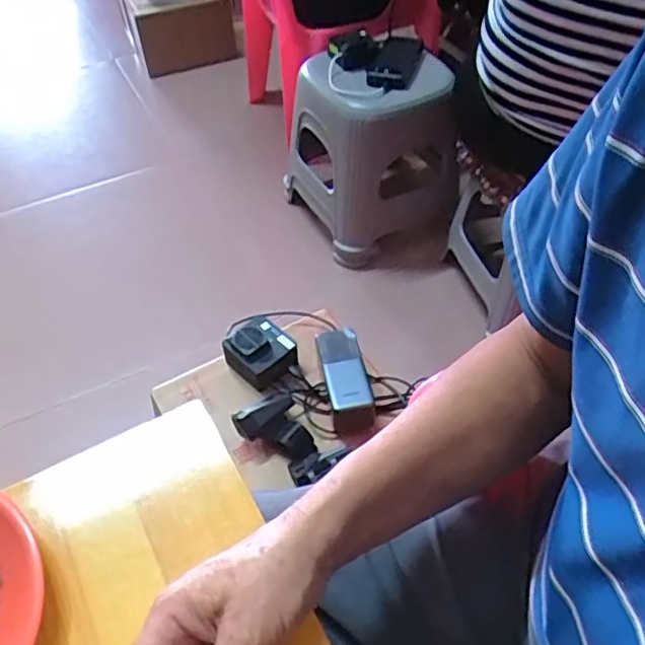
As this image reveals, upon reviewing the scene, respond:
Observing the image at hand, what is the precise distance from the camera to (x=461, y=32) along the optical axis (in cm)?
181.4

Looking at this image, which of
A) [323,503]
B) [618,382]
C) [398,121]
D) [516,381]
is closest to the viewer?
[618,382]

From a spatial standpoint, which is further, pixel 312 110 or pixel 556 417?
pixel 312 110

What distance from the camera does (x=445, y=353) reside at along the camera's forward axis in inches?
60.07

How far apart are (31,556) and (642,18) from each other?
3.053 feet

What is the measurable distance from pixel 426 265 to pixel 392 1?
560mm

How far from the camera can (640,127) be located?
0.271 meters

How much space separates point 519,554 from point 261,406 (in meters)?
0.359

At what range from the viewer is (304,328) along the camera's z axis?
894 mm

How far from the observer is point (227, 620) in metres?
0.311

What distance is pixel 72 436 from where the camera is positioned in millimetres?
1195

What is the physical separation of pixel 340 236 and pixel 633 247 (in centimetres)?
97.3

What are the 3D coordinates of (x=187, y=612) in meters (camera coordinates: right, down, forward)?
(-0.070, 0.150, 0.321)

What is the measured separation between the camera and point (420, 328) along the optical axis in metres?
1.470

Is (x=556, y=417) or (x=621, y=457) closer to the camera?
(x=621, y=457)

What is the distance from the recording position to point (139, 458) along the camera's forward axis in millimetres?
455

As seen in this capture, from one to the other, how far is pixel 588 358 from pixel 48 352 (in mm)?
1705

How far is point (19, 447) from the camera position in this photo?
1139mm

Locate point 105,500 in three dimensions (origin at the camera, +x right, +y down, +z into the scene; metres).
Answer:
(-0.153, 0.126, 0.439)

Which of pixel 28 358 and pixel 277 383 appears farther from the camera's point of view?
pixel 28 358

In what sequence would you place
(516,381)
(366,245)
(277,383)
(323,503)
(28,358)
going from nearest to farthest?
(323,503) → (516,381) → (277,383) → (366,245) → (28,358)

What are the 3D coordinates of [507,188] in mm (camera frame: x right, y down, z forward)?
(301, -218, 1006)

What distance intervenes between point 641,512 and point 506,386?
0.134m
